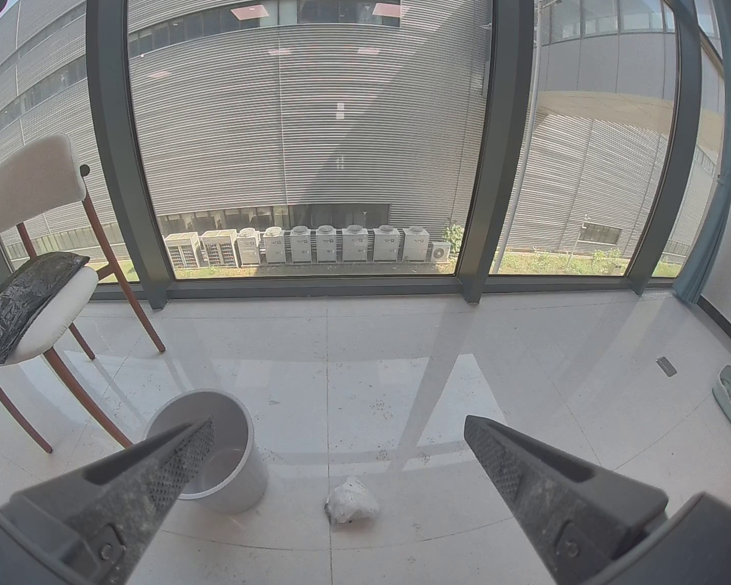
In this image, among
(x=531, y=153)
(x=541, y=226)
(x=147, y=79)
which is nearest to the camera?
(x=147, y=79)

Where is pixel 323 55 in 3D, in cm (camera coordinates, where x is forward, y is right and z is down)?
(72.1, -12.8, -82.8)

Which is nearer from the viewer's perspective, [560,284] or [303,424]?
[303,424]

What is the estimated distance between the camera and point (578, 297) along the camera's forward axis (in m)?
1.293

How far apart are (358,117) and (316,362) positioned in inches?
35.05

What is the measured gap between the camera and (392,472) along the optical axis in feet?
1.921

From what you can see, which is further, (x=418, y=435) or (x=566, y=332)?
(x=566, y=332)

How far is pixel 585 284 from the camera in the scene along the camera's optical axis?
134.5cm

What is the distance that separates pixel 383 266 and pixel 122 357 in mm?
1185

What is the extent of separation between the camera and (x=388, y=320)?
41.93 inches

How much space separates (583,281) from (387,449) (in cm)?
153.0

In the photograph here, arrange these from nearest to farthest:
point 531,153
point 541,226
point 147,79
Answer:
point 147,79, point 531,153, point 541,226

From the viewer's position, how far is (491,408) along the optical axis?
0.745 metres

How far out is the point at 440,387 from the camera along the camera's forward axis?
811mm

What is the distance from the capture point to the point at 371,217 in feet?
3.585

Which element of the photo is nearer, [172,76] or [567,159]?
[172,76]

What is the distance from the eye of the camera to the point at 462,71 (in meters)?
0.797

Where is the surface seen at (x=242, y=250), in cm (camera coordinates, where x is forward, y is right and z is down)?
(109.2, -54.5, -19.0)

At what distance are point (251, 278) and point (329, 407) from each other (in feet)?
2.396

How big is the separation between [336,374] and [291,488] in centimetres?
37.4

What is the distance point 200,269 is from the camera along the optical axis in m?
1.112

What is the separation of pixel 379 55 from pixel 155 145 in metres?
0.932

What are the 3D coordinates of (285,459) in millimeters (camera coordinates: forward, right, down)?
(588, -198, 427)
